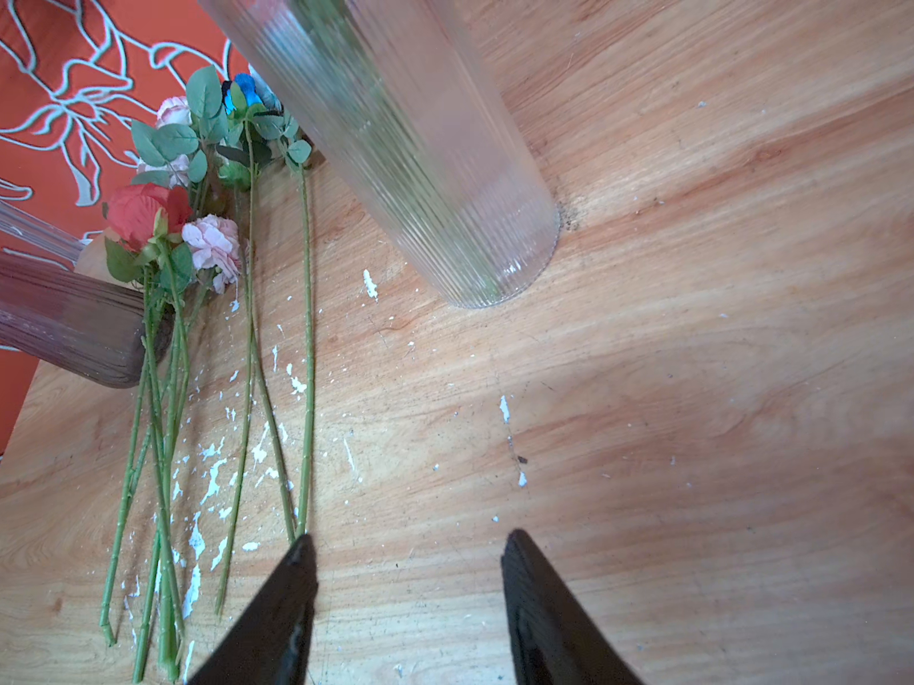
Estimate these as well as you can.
Measured against the thin green stem at <309, 305> and the frilly pink bloom at <210, 234>, the gripper tips sit closer to the thin green stem.
Lining my fingers up with the red rose at <137, 203> takes a sideways move of 254 mm to the left.
Looking down the gripper's axis, the fingertips are behind the red rose at <137, 203> by 313 mm.
For pointing at the red rose at <137, 203>, the required shift in the wrist image is up.
